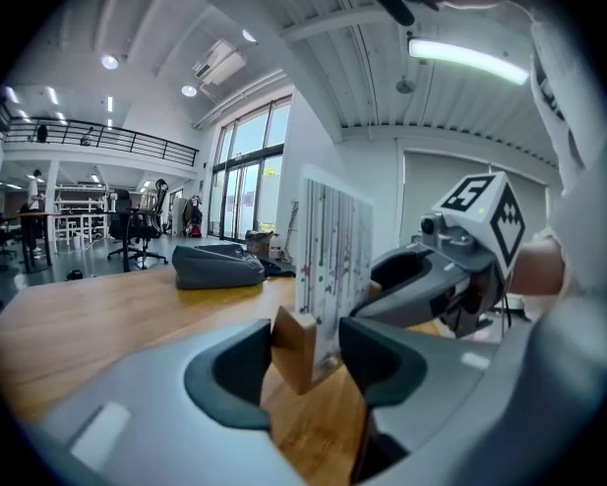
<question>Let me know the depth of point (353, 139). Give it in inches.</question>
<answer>~91.3 inches.</answer>
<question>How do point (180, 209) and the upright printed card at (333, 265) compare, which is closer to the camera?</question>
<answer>The upright printed card at (333, 265).</answer>
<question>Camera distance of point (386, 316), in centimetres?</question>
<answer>~8.9 centimetres.</answer>
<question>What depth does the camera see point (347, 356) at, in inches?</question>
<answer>~3.1 inches.</answer>
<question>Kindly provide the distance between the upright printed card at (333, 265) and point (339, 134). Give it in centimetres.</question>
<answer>~296.3 centimetres.</answer>
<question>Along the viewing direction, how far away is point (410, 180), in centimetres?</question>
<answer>~210.8 centimetres.</answer>
